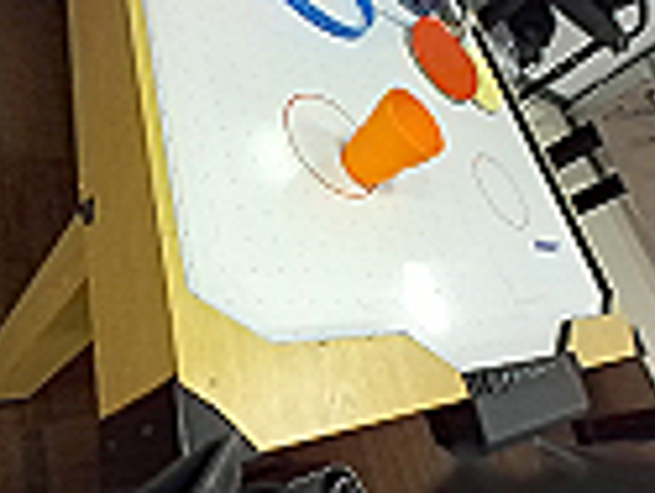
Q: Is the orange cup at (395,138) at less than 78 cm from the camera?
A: yes
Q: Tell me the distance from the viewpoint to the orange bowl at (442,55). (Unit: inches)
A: 32.1 in
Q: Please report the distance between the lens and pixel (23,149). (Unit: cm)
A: 106.5 cm
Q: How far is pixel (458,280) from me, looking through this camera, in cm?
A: 54.7 cm
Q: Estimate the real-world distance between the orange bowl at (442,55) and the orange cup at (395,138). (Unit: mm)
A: 462 mm
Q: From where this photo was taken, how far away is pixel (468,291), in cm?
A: 55.1 cm
